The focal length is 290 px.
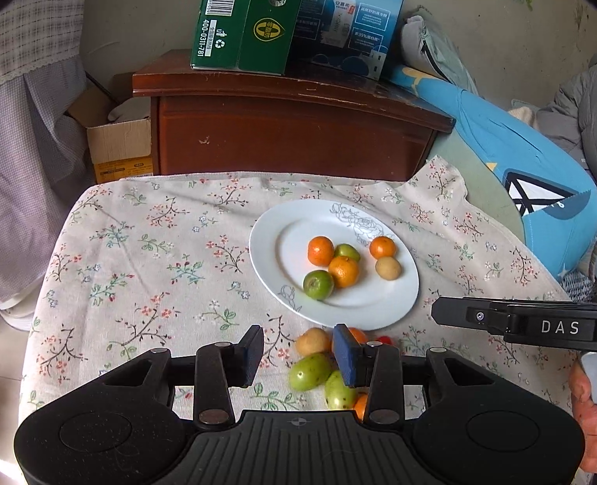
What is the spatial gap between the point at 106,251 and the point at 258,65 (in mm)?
278

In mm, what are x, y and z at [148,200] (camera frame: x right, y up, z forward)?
(-201, 58, 353)

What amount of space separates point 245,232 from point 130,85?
0.58 meters

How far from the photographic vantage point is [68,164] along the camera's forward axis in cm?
38.2

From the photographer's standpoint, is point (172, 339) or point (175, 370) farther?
point (172, 339)

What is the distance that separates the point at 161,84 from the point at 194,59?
0.159ft

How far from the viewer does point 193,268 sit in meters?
0.29

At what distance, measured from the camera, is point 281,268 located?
308mm

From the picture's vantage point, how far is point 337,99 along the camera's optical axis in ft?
1.17

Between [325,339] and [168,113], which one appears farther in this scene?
[168,113]

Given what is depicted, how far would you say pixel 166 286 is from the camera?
0.875 feet

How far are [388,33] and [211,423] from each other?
2.155 ft

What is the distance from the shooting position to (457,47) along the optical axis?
678mm

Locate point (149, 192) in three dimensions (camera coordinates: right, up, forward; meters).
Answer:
(-0.205, 0.072, 0.363)

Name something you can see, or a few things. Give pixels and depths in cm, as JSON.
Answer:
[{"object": "dark wooden cabinet", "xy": [292, 128], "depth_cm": 38.5}, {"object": "tan fruit", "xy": [388, 268], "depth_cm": 32.0}, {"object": "green carton", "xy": [241, 31], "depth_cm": 26.6}, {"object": "white plate", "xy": [400, 304], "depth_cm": 29.8}, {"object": "cardboard box", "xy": [119, 147], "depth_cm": 42.6}]

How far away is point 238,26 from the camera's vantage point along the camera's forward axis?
261 mm

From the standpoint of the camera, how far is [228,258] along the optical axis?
311mm

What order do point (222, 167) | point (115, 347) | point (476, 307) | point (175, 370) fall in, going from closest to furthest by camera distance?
point (175, 370)
point (476, 307)
point (115, 347)
point (222, 167)
